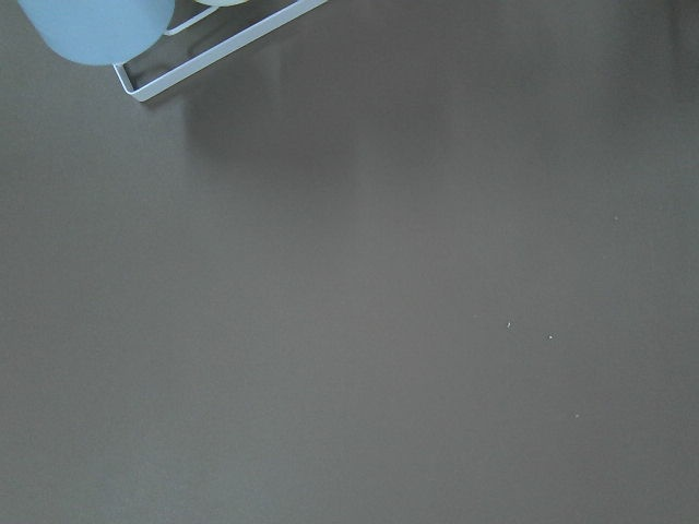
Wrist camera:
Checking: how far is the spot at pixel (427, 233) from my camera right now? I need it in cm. about 33.4 centimetres
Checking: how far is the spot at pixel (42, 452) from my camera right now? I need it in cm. about 35.5 centimetres
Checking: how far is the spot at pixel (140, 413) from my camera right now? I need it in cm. about 34.9 centimetres
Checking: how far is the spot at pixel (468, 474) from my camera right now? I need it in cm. about 32.5 centimetres
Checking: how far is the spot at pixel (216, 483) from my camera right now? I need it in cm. about 34.1 centimetres
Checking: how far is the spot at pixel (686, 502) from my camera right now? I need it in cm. about 31.1 centimetres
